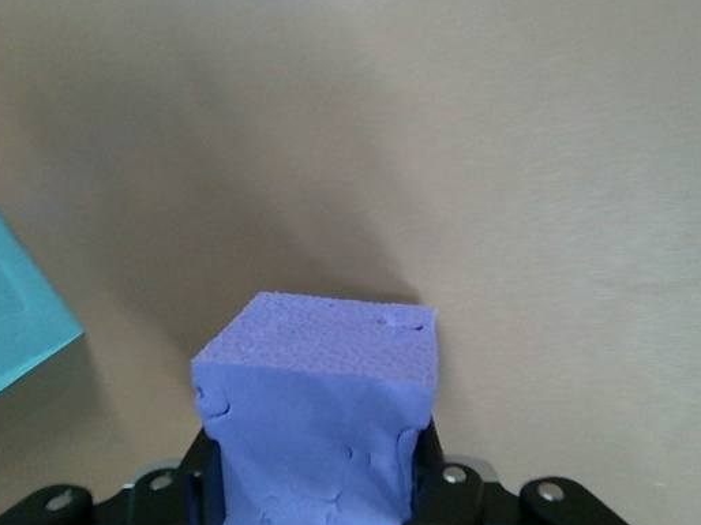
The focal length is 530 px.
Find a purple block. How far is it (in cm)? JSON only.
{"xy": [315, 387], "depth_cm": 12.4}
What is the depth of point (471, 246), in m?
0.182
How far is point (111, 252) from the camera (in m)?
0.198
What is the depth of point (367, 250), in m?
0.186
